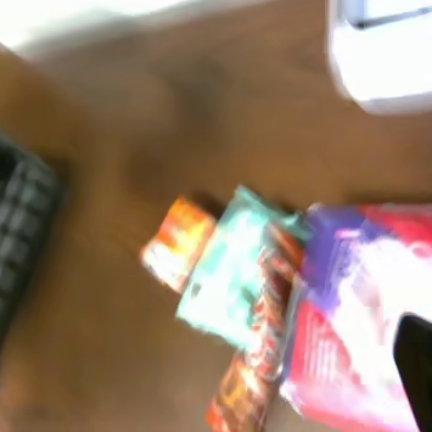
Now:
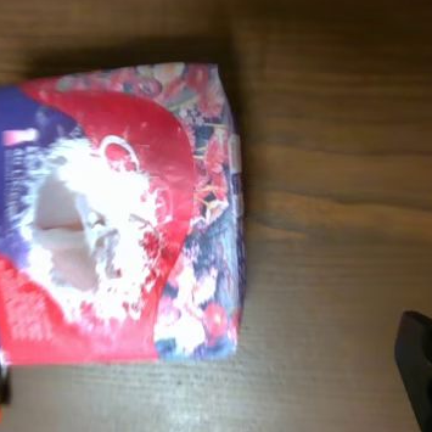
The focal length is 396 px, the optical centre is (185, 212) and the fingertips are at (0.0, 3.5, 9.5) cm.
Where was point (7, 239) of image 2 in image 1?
[323, 296]
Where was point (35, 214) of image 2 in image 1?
[351, 282]
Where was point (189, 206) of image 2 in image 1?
out of view
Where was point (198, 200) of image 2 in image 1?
out of view
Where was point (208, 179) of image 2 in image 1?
out of view
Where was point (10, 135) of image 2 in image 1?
[341, 232]
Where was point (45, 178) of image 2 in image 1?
[362, 260]
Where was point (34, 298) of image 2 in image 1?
[329, 345]
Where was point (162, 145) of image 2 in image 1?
out of view
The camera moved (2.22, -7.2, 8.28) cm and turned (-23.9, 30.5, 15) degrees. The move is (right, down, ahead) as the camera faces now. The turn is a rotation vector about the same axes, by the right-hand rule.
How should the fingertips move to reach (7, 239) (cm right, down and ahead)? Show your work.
Match in image 1: (323, 296)
Lens distortion: small
Corrected for the turn = (323, 296) rotated by (23.9, -30.5, -15) degrees = (100, 117)
Shift in y = 117 - 239 = -122 px
Pixels from centre = 117 - 212 = -95 px
Depth = (focal length * move down - pixels from centre * move ahead) / shift = (396 * (-7.2) - (-95) * 8.28) / (-122) = (-2851.2 - (-786.6)) / (-122) = -2064.6 / (-122) = 16.9 cm
Right of the camera = (x - centre x) * depth / focal length = (7 - 185) * 16.9 / 396 = -7.6 cm
Down from the camera = (y - centre y) * depth / focal length = (239 - 212) * 16.9 / 396 = 1.2 cm
From the fingertips = (right, down, depth) - fingertips = (-7.6, 1.2, 16.9) - (0.0, 3.5, 9.5) = (-7.6, -2.3, 7.4) cm
Would the fingertips close on that exact spot? no
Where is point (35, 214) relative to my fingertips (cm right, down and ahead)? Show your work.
Match in image 1: (351, 282)
Lens distortion: small
Corrected for the turn = (351, 282) rotated by (23.9, -30.5, -15) degrees = (122, 97)
Shift in y = 97 - 214 = -117 px
Pixels from centre = 97 - 212 = -115 px
Depth = (focal length * move down - pixels from centre * move ahead) / shift = (396 * (-7.2) - (-115) * 8.28) / (-117) = (-2851.2 - (-952.2)) / (-117) = -1899 / (-117) = 16.2 cm
Right of the camera = (x - centre x) * depth / focal length = (35 - 185) * 16.2 / 396 = -6.1 cm
Down from the camera = (y - centre y) * depth / focal length = (214 - 212) * 16.2 / 396 = 0.1 cm
From the fingertips = (right, down, depth) - fingertips = (-6.1, 0.1, 16.2) - (0.0, 3.5, 9.5) = (-6.1, -3.4, 6.7) cm
Would the fingertips close on that exact spot? no
